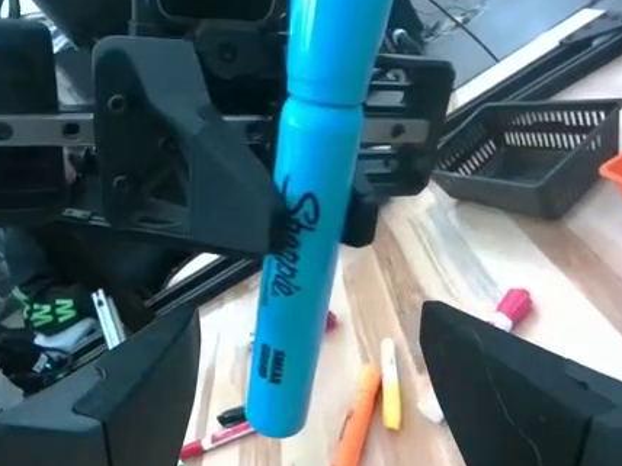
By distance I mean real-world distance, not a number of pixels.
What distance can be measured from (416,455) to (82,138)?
0.30 metres

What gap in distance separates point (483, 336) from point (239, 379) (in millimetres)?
449

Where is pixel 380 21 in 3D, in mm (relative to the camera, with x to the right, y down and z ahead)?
(12, -38, 86)

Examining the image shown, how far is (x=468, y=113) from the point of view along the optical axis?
0.64 meters

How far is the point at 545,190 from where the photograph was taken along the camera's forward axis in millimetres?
397

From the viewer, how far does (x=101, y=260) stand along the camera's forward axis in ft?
2.12

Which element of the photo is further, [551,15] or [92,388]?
[551,15]

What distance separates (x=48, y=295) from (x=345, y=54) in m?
1.28

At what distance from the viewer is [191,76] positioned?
0.13 m

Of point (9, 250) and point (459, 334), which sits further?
point (9, 250)

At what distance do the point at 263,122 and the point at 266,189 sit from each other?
0.241 ft

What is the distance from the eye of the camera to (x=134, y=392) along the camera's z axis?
6.5 centimetres

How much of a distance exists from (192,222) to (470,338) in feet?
0.24

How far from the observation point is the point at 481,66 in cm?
291.7

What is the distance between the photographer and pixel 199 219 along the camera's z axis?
12.1 centimetres

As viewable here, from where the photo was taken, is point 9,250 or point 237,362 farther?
point 9,250

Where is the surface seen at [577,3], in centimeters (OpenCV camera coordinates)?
(148.6, -128.8, 280.4)

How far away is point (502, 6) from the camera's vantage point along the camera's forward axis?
3.40m

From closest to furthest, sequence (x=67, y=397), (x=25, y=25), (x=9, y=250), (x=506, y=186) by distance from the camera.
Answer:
(x=67, y=397), (x=25, y=25), (x=506, y=186), (x=9, y=250)

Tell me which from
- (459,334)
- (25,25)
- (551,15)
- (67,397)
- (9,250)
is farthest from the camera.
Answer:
(551,15)

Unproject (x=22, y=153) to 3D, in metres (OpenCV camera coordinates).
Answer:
(-0.094, -0.026, 0.145)

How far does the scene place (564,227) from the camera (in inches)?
16.36

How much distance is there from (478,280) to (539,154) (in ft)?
0.57
